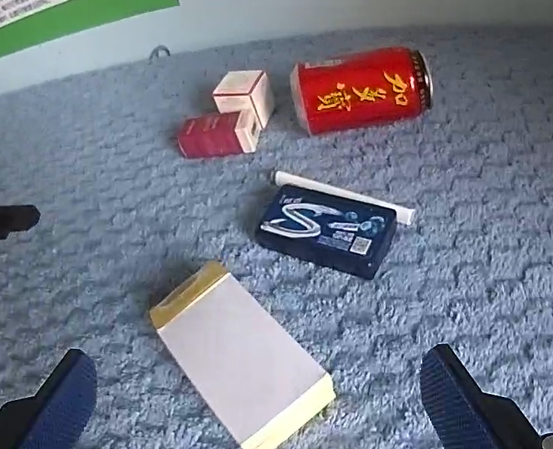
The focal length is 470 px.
Of the surface at [467, 395] and the surface at [514, 117], the camera is closer to the surface at [467, 395].
Of the surface at [319, 73] and the surface at [419, 416], the camera is closer to the surface at [419, 416].
Of the surface at [439, 341] and the surface at [391, 25], the camera is closer to the surface at [439, 341].
